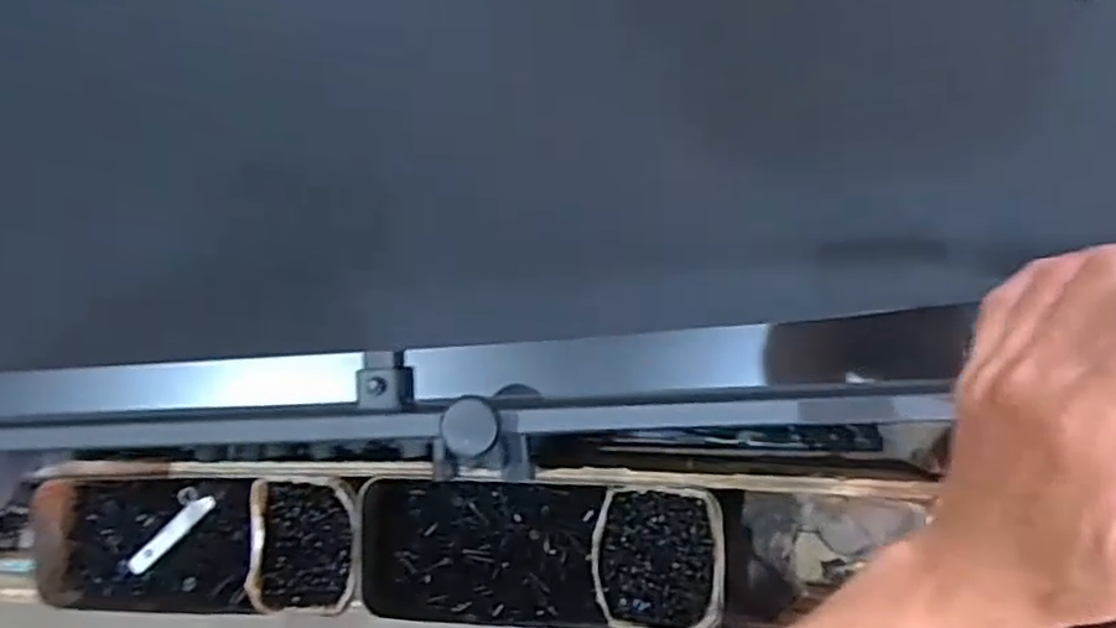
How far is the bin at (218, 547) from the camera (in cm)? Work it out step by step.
Edge pixels: (33, 543), (358, 547)
True size ≈ 30.7 cm
Size in pixels = √((358 - 33)² + (547 - 543)²) = 325 px
Focal length ≈ 790 px
Distance = focal length × true size / size in pixels = 790 × 30.7 / 325 = 74.6 cm
